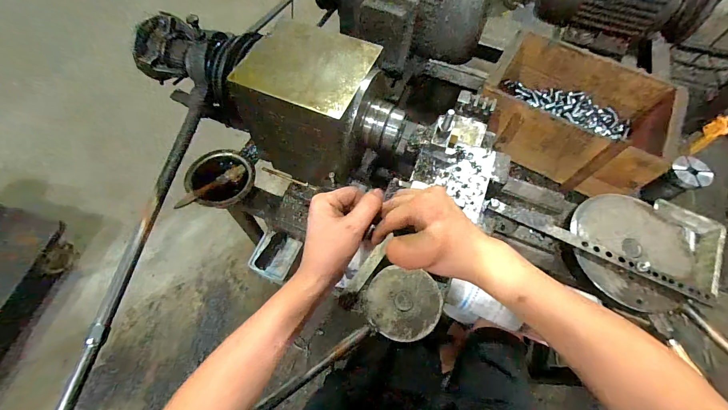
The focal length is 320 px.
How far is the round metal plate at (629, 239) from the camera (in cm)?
49.3
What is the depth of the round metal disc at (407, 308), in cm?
42.2
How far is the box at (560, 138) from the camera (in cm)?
69.6
